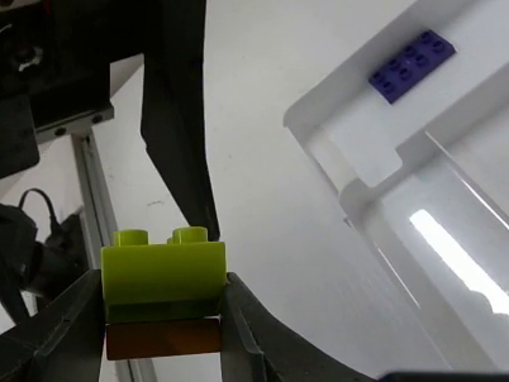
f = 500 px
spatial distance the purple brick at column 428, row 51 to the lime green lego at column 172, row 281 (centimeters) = 38.3
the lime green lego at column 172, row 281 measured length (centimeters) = 3.2
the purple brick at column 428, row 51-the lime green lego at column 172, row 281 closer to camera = lime green lego
